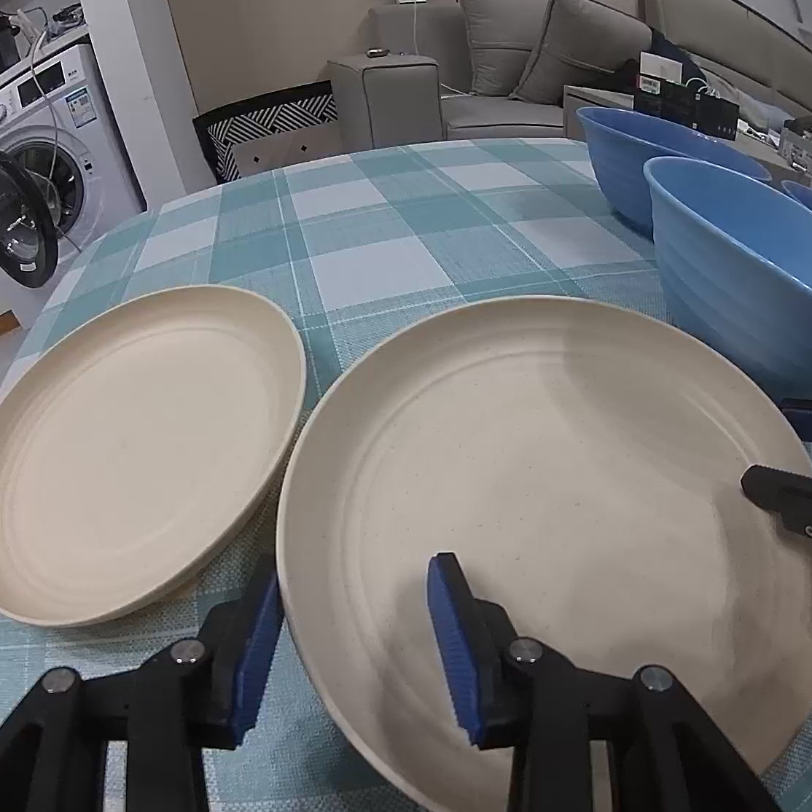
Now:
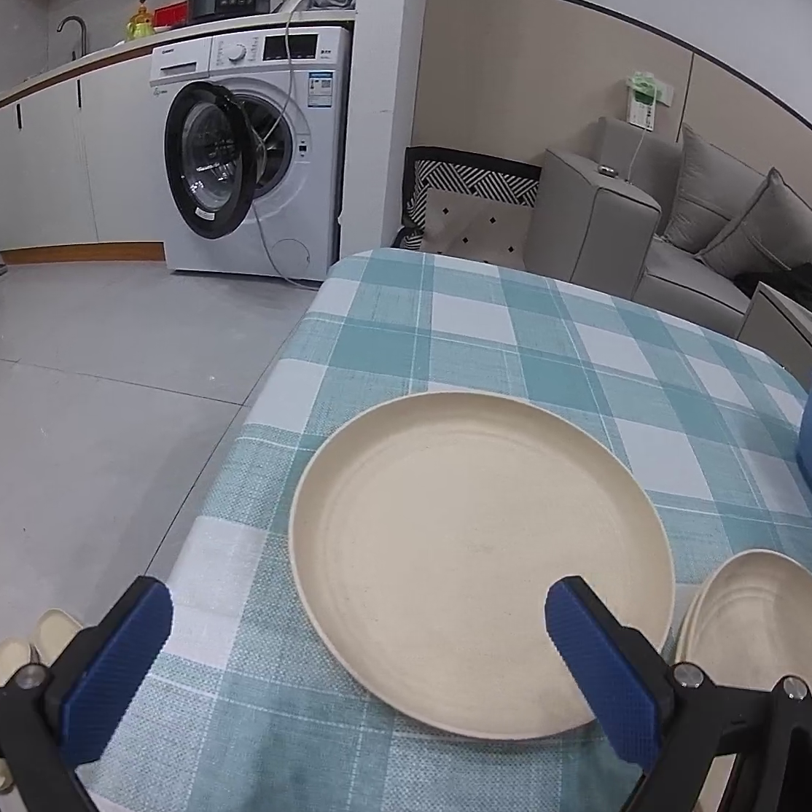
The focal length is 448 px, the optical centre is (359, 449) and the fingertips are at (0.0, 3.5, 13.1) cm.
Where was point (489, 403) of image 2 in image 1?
[131, 311]
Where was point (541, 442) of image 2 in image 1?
[179, 321]
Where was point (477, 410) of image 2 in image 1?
[116, 327]
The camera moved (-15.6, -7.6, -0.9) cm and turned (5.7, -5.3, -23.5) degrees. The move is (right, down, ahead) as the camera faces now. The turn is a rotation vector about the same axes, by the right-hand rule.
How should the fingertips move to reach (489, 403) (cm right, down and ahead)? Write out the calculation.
In image 1: (131, 311)
Lens distortion: too large to triangulate
Depth ≈ 26.7 cm
Right of the camera ≈ 8.0 cm
Down from the camera ≈ -2.8 cm
From the fingertips = (right, down, depth) − fingertips = (8.0, -2.8, 26.7) − (0.0, 3.5, 13.1) = (8.0, -6.3, 13.6) cm
Between the fingers? no
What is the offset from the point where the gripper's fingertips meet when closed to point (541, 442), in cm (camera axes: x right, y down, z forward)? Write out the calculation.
In image 1: (179, 321)
Lens distortion: too large to triangulate
Depth ≈ 26.1 cm
Right of the camera ≈ 11.3 cm
Down from the camera ≈ -0.4 cm
From the fingertips = (right, down, depth) − fingertips = (11.3, -0.4, 26.1) − (0.0, 3.5, 13.1) = (11.3, -3.9, 13.0) cm
Between the fingers? no
